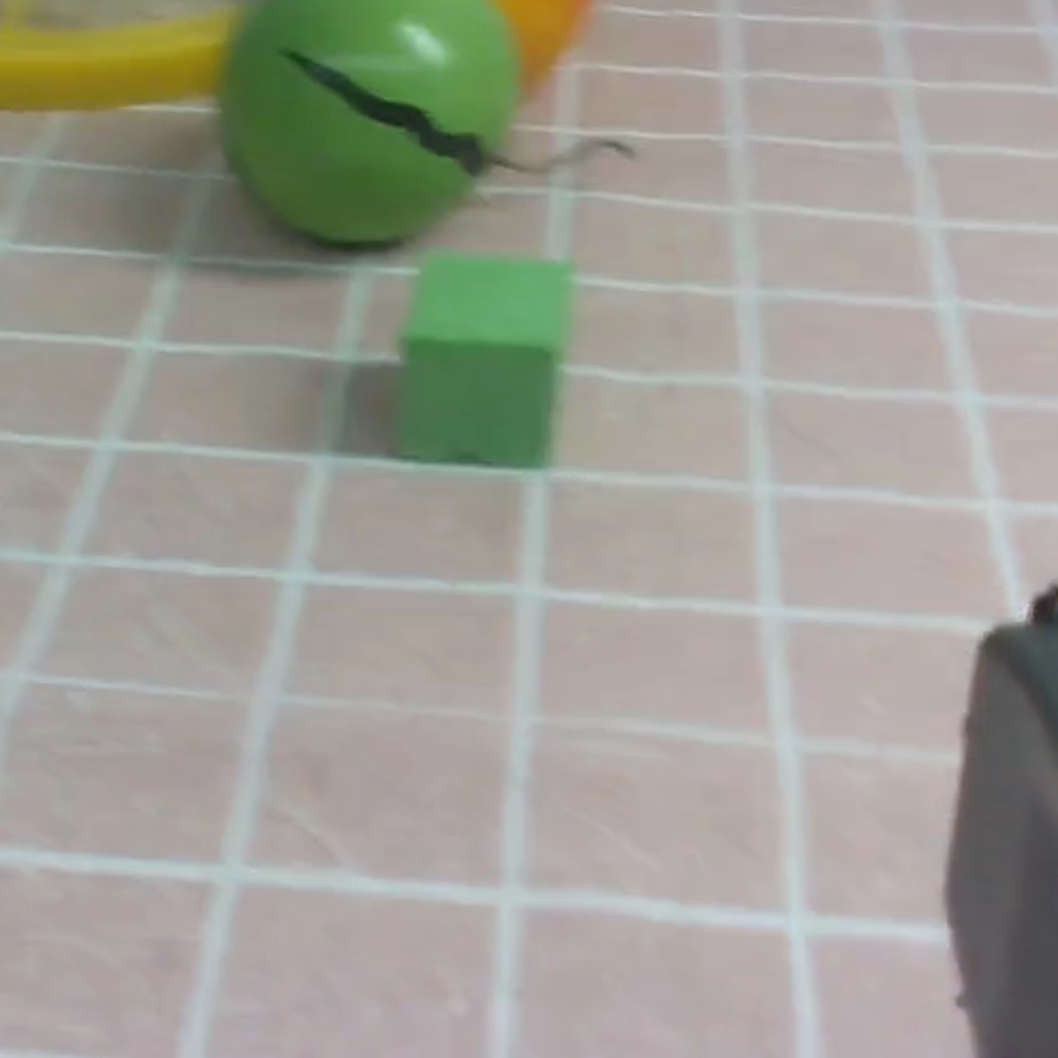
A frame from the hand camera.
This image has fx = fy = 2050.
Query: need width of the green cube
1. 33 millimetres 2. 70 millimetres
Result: 1
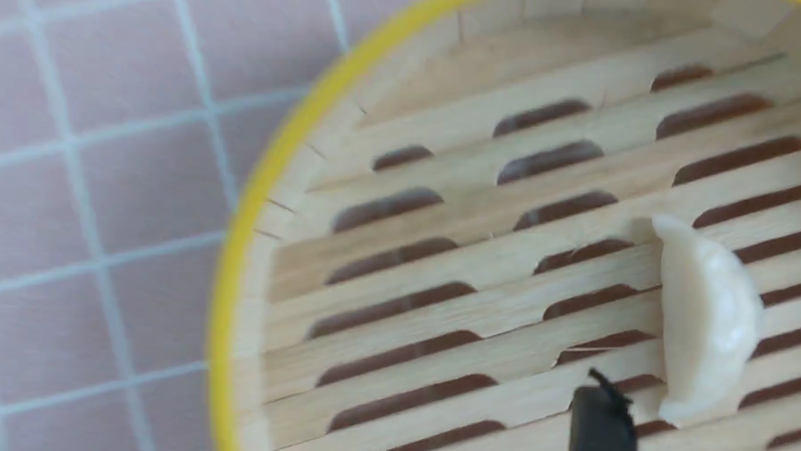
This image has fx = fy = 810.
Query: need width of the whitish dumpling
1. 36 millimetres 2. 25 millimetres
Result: 2
